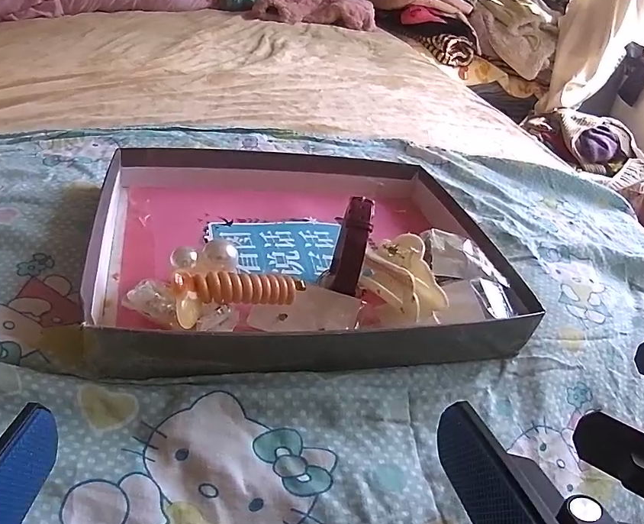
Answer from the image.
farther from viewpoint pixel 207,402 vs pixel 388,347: pixel 388,347
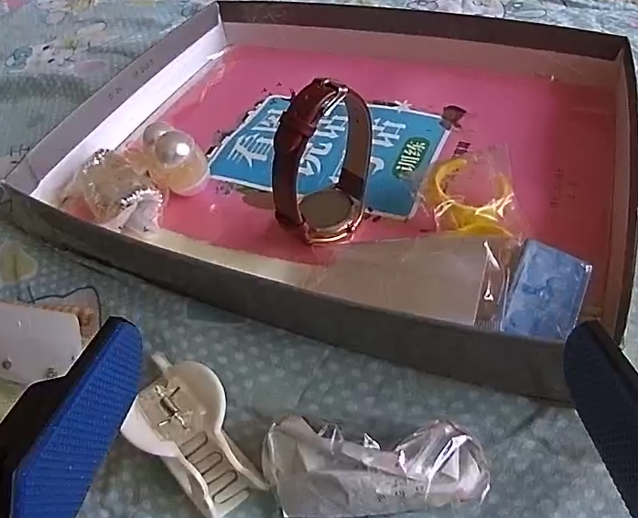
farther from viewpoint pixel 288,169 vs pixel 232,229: pixel 232,229
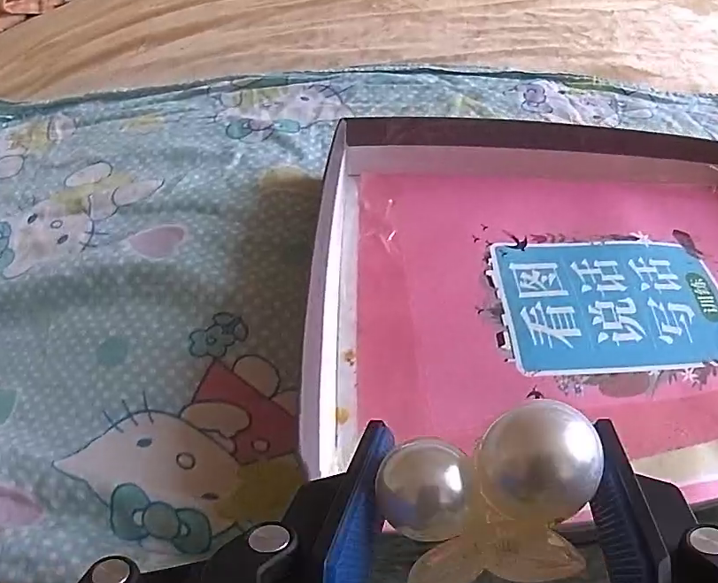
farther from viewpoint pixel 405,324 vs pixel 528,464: pixel 405,324
